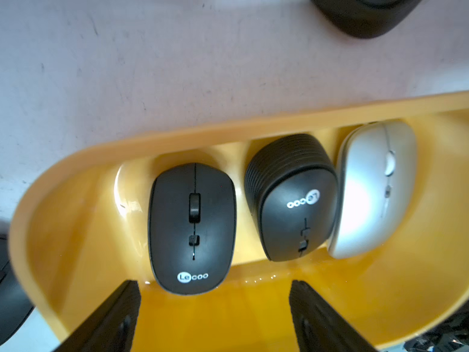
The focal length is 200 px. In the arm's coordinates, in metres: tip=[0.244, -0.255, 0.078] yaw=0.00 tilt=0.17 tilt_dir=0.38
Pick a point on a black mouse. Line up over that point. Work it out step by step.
Black mouse: at (192, 229)
Spot straight below the gripper: (203, 239)
Gap right in the picture ≈ -0.007 m
Gap up in the picture ≈ 0.007 m
Picture right, in the arm's axes = (cos(yaw), sin(yaw)) = (cos(0.00), sin(0.00)) = (1.000, 0.000)
Picture up, in the arm's axes = (-sin(yaw), cos(yaw)) = (0.000, 1.000)
Move = gap right · picture right + gap up · picture up = -0.007 · (1.000, 0.000) + 0.007 · (0.000, 1.000) = (-0.007, 0.007) m
Target = tip + move = (0.244, -0.255) + (-0.007, 0.007) = (0.237, -0.248) m
Distance to move = √((-0.007)² + 0.007²) = 0.010 m
Lined up already (within 0.02 m)? 0.010 < 0.02, so yes
